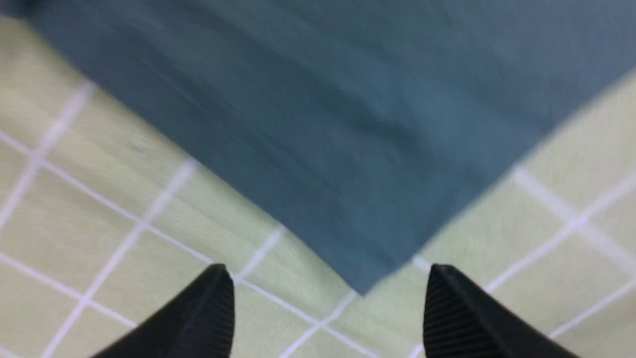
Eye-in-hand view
point 494,107 z distance from camera: 5.6 in
point 259,47 distance to camera: 5.1 in
camera depth of point 448,43: 5.2 in
Distance (point 85,157, point 183,286): 2.3 in
camera depth of point 516,226: 6.4 in
point 85,157 depth from viewpoint: 5.7 in
viewer distance to point 183,286: 6.8 in
